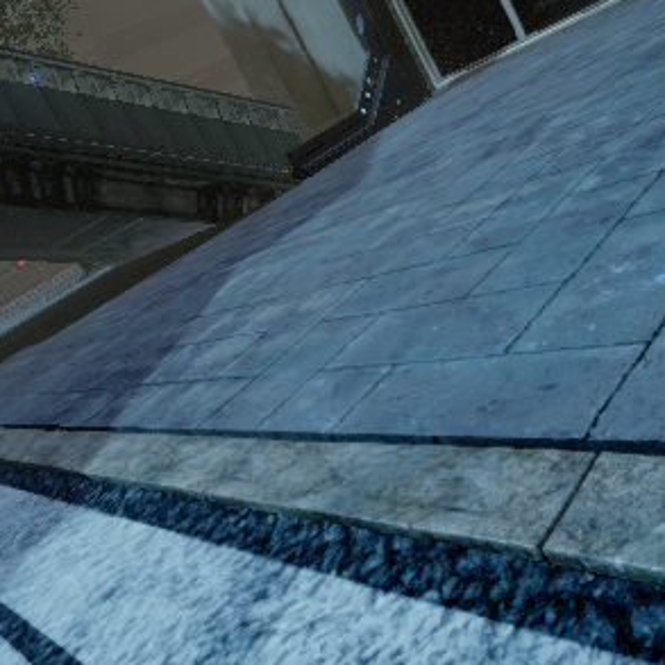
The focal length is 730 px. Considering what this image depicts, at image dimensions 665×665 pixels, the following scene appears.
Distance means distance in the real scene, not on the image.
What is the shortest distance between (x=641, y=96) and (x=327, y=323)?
7.65 feet

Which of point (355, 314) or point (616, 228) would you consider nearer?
point (616, 228)

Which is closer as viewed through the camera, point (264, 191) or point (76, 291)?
point (264, 191)

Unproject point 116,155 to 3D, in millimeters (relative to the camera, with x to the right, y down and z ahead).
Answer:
(-2535, -2089, 8198)

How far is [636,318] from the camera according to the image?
1882 mm

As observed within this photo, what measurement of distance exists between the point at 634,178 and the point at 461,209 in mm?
1072

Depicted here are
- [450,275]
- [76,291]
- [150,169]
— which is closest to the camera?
[450,275]

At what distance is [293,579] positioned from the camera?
177 centimetres

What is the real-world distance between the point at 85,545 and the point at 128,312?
15.1 ft

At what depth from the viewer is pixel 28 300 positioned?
67.7 ft

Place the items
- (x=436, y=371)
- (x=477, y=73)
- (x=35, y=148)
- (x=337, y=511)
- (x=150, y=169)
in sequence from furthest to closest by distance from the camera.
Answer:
1. (x=477, y=73)
2. (x=150, y=169)
3. (x=35, y=148)
4. (x=436, y=371)
5. (x=337, y=511)

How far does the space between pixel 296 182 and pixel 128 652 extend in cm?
835

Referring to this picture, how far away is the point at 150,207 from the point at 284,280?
16.9 feet

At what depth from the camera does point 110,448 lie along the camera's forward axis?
328 centimetres

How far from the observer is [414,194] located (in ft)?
16.0

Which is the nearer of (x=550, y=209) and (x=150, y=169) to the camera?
(x=550, y=209)

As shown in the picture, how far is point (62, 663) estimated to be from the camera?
74.2 inches

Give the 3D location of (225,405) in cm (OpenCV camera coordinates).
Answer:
(-43, 28, 290)

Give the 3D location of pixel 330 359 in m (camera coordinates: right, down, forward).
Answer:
(-0.02, 0.09, 2.76)

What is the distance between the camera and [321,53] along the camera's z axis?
13.1 meters

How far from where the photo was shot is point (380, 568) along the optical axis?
5.38ft

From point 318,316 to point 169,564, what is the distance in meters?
1.51

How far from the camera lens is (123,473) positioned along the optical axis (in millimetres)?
2878
